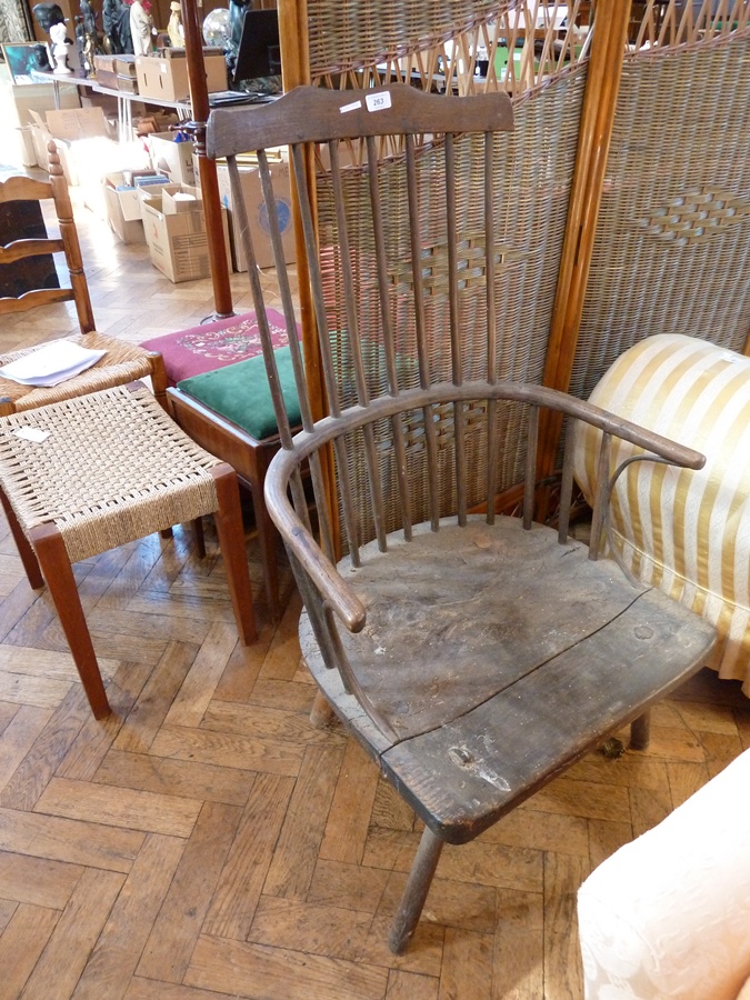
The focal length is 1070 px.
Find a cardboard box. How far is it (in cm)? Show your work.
Pixel: (259, 212)
Endpoints: (253, 167), (266, 267)
Apparent size = √((266 - 253)² + (267 - 167)²) = 101 px
Real size ≈ 33.8 cm
Depth = focal length × real size / apparent size = 1070 × 33.8 / 101 = 358.1 cm
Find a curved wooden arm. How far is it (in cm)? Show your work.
Pixel: (419, 401)
Endpoints: (272, 515), (696, 451)
Apparent size = √((696 - 272)² + (515 - 451)²) = 429 px
Real size ≈ 62.2 cm
Depth = focal length × real size / apparent size = 1070 × 62.2 / 429 = 155.1 cm
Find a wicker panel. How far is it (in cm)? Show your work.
Pixel: (515, 280)
Endpoints: (361, 540), (581, 67)
Apparent size = √((581 - 361)² + (540 - 67)²) = 522 px
Real size ≈ 85.1 cm
Depth = focal length × real size / apparent size = 1070 × 85.1 / 522 = 174.4 cm
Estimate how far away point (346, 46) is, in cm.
149.5
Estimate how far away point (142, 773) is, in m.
1.837
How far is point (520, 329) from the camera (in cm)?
188.6
